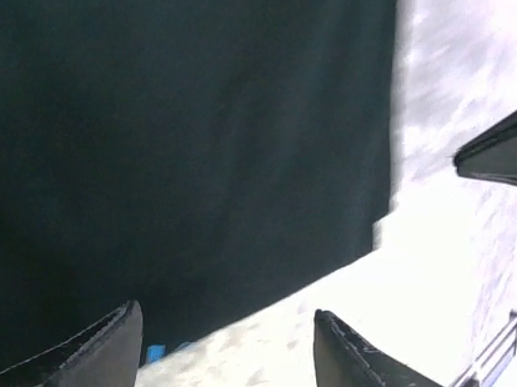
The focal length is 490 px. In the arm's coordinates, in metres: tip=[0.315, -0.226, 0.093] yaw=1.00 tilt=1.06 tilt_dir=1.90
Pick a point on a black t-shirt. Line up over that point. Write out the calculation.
Black t-shirt: pixel (154, 131)
Spot straight below the gripper: (93, 285)
Error right in the image ≈ 0.026 m
Error up in the image ≈ 0.064 m
Image right, in the arm's axes = (cos(yaw), sin(yaw)) = (cos(1.00), sin(1.00)) = (0.540, 0.841)
Image up, in the arm's axes = (-sin(yaw), cos(yaw)) = (-0.841, 0.540)
Move = error right × image right + error up × image up = 0.026 × (0.540, 0.841) + 0.064 × (-0.841, 0.540) = (-0.040, 0.056) m
Target = tip + move = (0.315, -0.226) + (-0.040, 0.056) = (0.275, -0.170) m
Distance to move = √((-0.040)² + 0.056²) = 0.069 m
Lined up already (within 0.02 m)? 0.069 ≥ 0.02, so no
